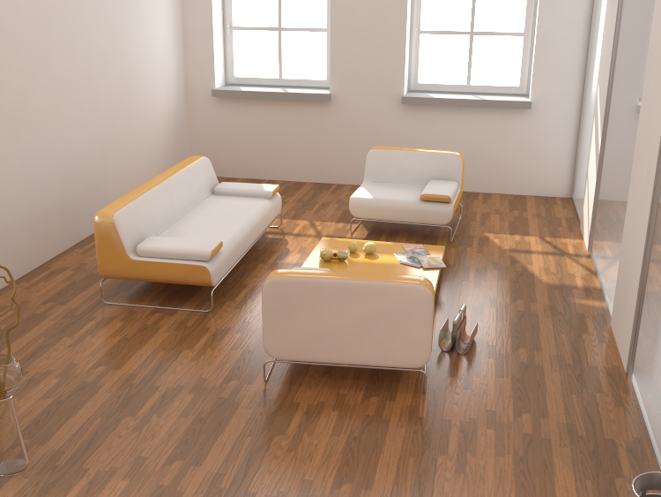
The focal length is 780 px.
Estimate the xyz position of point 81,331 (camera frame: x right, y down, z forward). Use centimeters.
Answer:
(-159, 53, 500)

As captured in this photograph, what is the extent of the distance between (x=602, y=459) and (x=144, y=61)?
19.1 ft

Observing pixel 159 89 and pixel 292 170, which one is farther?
pixel 292 170

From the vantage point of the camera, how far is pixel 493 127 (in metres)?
8.23

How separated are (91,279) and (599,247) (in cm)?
390

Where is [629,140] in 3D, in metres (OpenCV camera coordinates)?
(1.95, -0.70, 5.11)

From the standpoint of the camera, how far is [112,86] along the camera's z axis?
7.10 meters

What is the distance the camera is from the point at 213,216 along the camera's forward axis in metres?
6.19

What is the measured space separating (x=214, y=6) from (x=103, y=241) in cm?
415

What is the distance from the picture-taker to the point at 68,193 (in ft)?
21.3

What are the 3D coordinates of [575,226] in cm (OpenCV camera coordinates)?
(229, -21, 730)

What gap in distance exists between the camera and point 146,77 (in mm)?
7789

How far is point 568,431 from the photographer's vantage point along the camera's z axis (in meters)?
3.93

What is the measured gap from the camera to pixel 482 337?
16.3 ft

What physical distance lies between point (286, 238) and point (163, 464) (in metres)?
3.44

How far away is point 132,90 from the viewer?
7.50m

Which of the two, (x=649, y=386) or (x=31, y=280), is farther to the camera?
(x=31, y=280)

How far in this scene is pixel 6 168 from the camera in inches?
222

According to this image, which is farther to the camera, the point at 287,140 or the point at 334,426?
the point at 287,140

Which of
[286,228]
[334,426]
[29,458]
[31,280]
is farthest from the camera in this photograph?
[286,228]

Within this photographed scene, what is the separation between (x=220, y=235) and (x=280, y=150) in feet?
10.5

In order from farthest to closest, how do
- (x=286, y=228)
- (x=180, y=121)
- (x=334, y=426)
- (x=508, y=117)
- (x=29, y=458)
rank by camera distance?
(x=180, y=121), (x=508, y=117), (x=286, y=228), (x=334, y=426), (x=29, y=458)

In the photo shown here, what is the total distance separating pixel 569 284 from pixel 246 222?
8.23 ft
